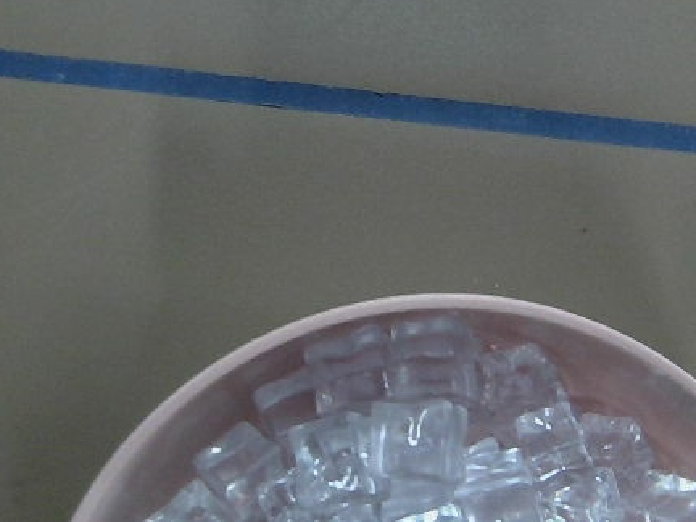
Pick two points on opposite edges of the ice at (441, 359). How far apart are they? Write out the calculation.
Physical size ≈ 2.5 cm
Opposite edges: (392, 359), (476, 359)
Apparent size = 476 - 392 = 84 px
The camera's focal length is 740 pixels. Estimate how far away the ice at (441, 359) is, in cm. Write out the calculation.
Depth = focal length · physical size / apparent size = 740 · 2.5 / 84 = 22.0 cm
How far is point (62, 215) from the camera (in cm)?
28.0
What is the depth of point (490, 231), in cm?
28.1
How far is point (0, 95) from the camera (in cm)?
27.9
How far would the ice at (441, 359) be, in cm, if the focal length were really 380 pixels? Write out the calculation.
Depth = focal length · physical size / apparent size = 380 · 2.5 / 84 = 11.3 cm
